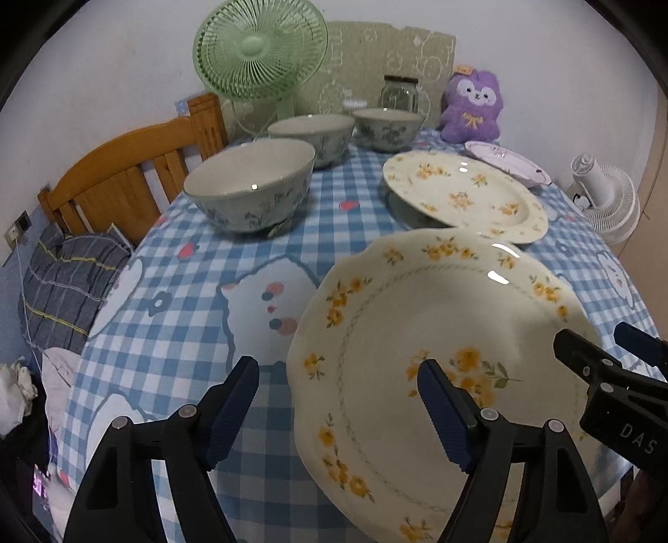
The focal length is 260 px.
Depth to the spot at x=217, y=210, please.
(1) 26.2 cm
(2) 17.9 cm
2
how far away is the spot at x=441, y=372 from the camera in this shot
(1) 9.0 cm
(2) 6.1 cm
1
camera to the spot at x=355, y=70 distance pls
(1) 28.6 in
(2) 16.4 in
2
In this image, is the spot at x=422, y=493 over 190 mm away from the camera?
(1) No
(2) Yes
1
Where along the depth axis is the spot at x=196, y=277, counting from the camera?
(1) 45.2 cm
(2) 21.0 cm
2
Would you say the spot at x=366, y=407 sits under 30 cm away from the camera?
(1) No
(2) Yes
2
